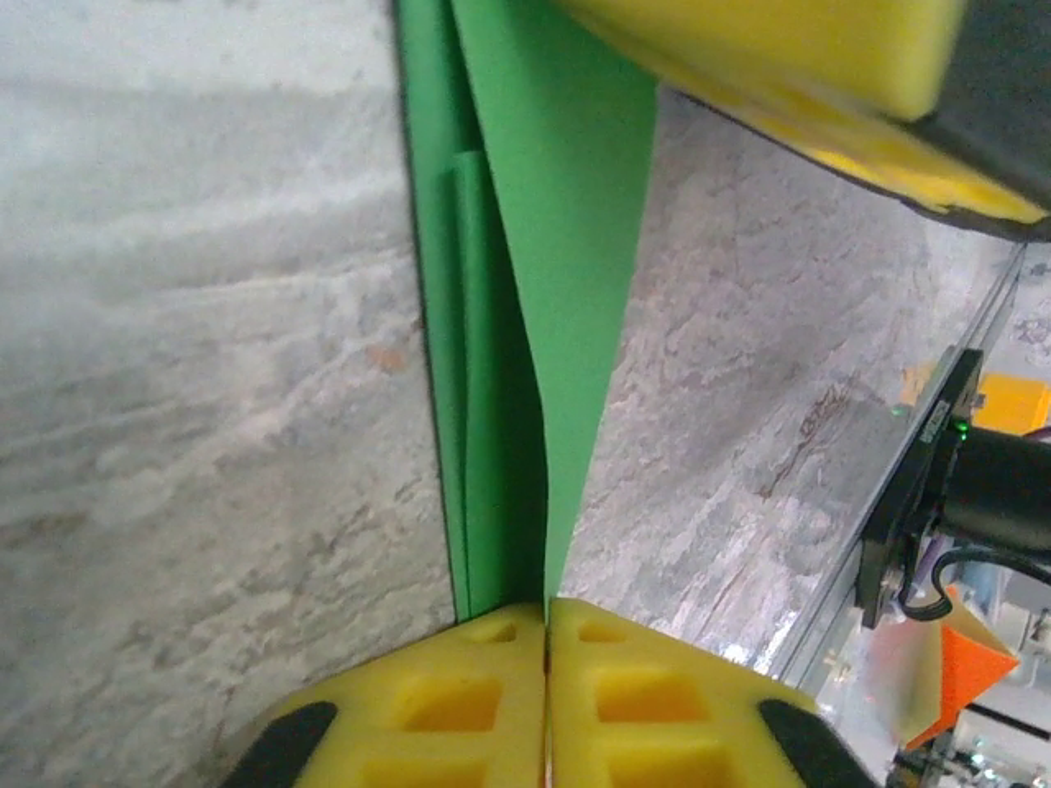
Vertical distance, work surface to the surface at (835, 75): 35 mm
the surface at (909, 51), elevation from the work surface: 39 mm
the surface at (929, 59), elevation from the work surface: 40 mm
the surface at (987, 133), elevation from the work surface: 44 mm
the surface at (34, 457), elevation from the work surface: 0 mm
